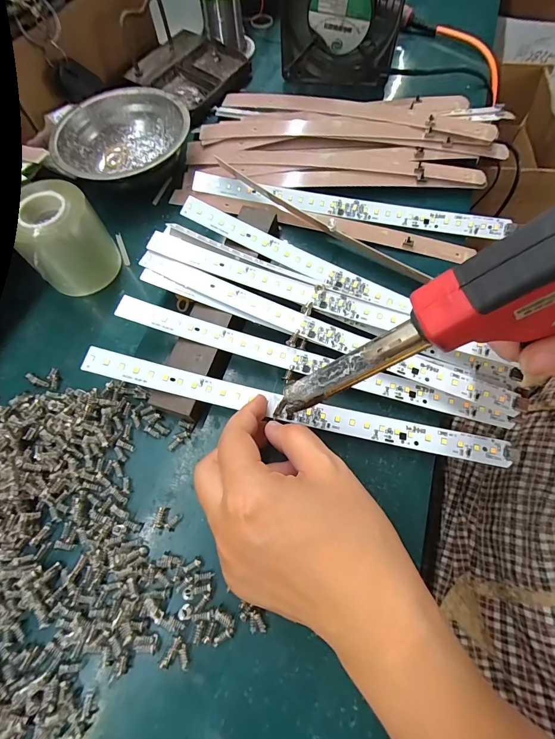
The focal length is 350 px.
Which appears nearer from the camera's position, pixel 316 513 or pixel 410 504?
pixel 316 513

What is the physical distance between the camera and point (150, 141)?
365 mm

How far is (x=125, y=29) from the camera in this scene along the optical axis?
364 millimetres

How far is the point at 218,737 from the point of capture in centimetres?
18.1

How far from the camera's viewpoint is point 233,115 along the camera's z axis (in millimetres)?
381

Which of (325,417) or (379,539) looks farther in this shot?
(325,417)

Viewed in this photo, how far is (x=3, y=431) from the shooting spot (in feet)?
0.77

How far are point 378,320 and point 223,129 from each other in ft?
0.88

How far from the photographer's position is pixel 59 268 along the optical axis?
27.0cm

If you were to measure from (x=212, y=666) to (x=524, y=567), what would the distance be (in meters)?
0.21

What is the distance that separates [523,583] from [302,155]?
1.293ft

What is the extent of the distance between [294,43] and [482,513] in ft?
1.67

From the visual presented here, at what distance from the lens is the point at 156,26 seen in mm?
416

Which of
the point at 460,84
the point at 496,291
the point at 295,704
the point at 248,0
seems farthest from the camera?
the point at 248,0

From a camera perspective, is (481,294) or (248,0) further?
(248,0)

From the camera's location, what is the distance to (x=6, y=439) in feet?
0.77

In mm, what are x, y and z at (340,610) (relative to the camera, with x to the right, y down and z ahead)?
(27, 103, 149)

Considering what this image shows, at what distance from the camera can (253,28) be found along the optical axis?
45.7 centimetres

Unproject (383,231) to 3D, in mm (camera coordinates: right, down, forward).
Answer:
(93, -122, 307)

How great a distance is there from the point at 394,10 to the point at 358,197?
32.1 centimetres

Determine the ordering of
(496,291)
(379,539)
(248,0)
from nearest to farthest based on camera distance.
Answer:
(496,291), (379,539), (248,0)

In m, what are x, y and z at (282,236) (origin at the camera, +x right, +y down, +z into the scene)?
(0.005, -0.120, 0.315)

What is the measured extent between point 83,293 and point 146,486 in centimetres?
17.2
